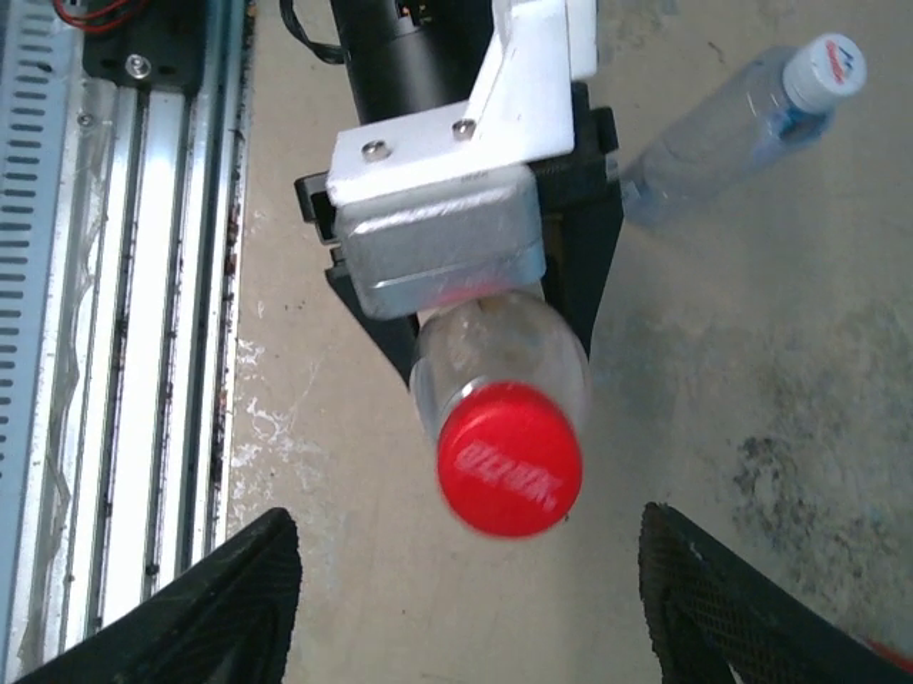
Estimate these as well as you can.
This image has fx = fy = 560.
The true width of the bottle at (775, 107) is 5.0 cm.
